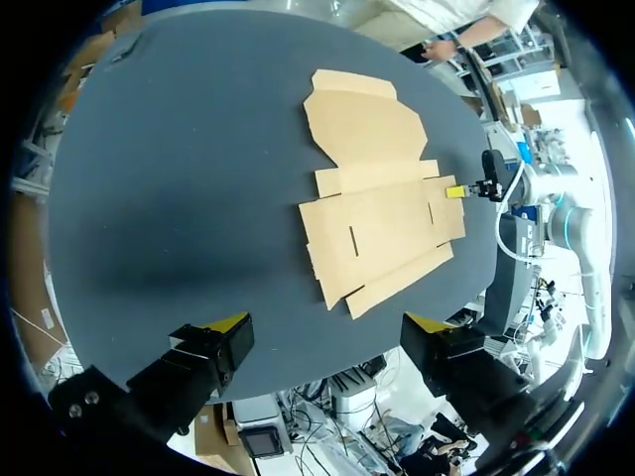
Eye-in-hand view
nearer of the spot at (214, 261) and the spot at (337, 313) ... the spot at (214, 261)
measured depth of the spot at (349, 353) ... 31 cm
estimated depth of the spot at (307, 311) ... 27 cm
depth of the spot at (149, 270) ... 18 cm
